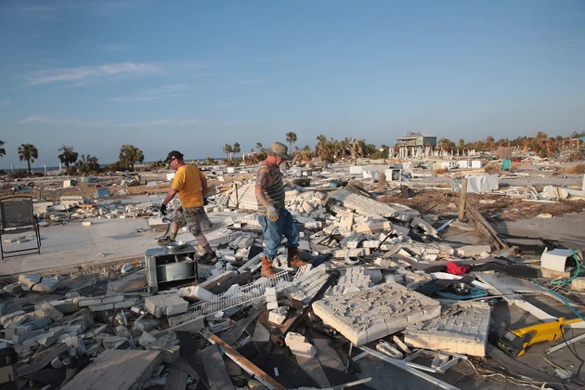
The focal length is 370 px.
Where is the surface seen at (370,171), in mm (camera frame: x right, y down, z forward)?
(5390, -1646, 25406)

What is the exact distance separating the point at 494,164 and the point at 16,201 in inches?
1276

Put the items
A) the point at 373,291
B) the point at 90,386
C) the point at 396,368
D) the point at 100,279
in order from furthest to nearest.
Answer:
the point at 100,279
the point at 373,291
the point at 396,368
the point at 90,386

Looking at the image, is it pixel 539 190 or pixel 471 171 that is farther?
pixel 471 171

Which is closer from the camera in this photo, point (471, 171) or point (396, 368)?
point (396, 368)

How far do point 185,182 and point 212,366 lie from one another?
10.0 feet

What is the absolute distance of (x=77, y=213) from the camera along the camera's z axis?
12.2 meters

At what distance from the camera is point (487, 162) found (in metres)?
35.2

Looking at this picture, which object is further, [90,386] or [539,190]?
[539,190]

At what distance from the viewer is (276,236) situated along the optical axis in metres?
5.18

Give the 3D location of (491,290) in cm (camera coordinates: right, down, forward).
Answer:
(259, 124, 476)

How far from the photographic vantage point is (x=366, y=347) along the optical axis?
11.5 feet

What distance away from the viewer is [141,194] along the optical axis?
62.8ft

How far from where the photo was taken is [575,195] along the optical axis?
505 inches

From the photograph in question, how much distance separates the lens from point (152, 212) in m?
12.0

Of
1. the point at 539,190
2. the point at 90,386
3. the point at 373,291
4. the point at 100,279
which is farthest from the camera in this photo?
the point at 539,190

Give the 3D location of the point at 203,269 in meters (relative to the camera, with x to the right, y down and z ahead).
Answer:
(-1.43, 1.20, 5.88)

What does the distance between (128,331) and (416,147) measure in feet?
194

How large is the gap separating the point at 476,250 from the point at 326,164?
3096 cm

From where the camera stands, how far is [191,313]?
403cm

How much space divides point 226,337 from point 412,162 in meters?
38.9

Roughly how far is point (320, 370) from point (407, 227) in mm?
5897

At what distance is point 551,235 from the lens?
27.5ft
